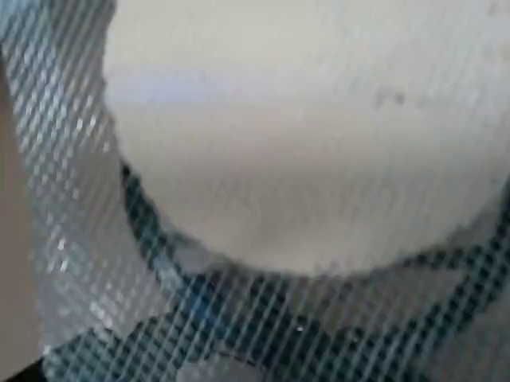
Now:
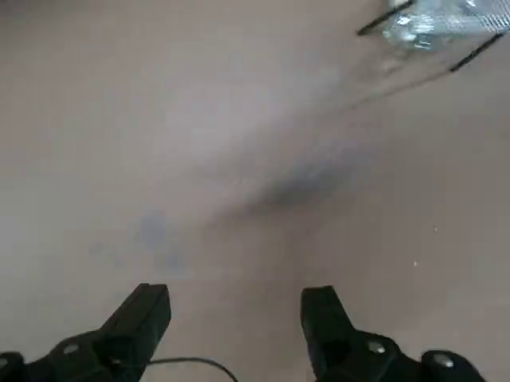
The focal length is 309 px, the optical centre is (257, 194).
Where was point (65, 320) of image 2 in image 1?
out of view
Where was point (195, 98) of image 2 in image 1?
out of view
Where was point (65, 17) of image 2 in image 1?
out of view
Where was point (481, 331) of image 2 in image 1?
out of view
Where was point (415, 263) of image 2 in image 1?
out of view
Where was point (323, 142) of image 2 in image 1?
out of view
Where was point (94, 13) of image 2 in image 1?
out of view
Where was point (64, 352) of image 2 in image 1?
on the gripper
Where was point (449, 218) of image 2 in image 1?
out of view
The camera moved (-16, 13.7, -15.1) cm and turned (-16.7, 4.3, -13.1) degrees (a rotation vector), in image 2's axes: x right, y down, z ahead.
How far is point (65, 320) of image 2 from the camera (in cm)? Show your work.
Same point in image 1: out of view, so can't triangulate
Estimated depth: about 40.8 cm
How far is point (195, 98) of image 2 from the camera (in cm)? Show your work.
Same point in image 1: out of view, so can't triangulate
Estimated depth: about 35.1 cm
